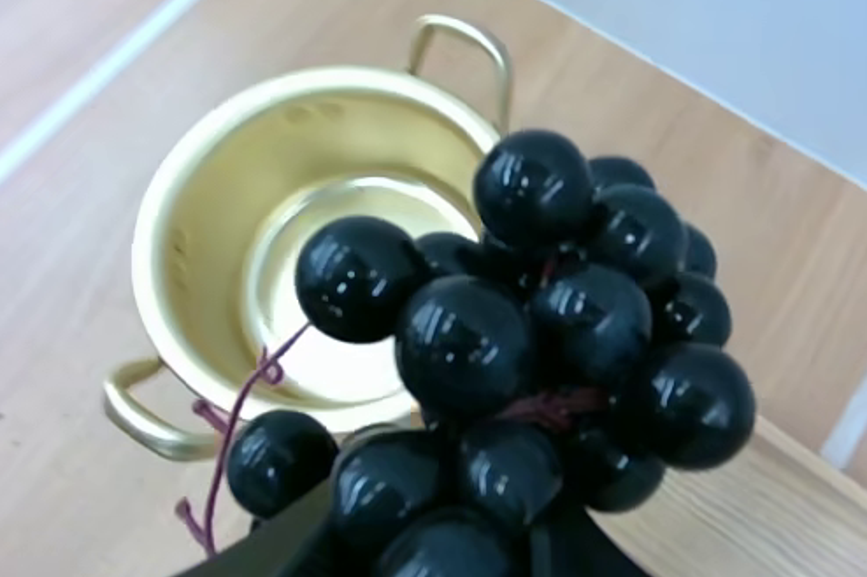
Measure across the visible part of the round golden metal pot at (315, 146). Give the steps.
Actual size ≈ 18.7 cm
Edge pixels: (150, 335), (499, 42)
Size in the image = √((499 - 150)² + (335 - 42)²) = 456 px
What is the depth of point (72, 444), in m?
0.33
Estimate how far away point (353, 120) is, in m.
0.32
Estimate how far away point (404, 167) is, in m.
0.36
